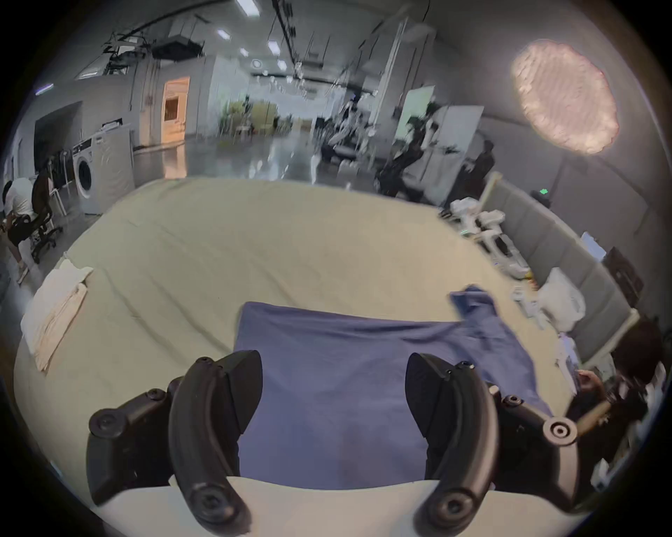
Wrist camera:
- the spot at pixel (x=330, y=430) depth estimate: 189 mm
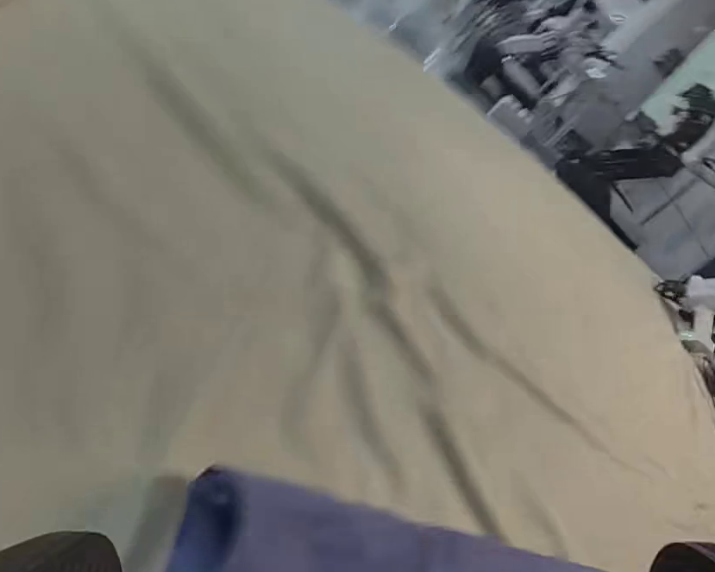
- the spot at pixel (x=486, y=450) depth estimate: 335 mm
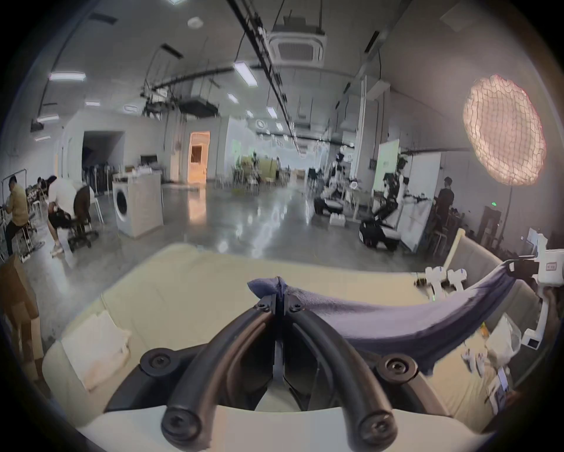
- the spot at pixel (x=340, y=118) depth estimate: 6215 mm
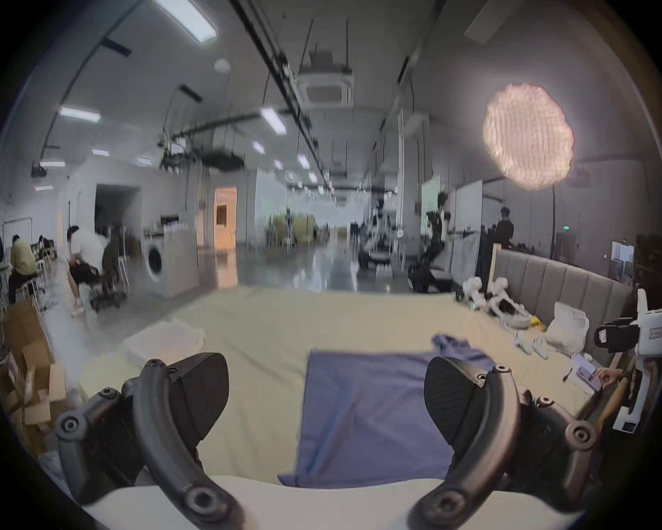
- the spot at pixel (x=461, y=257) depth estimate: 3043 mm
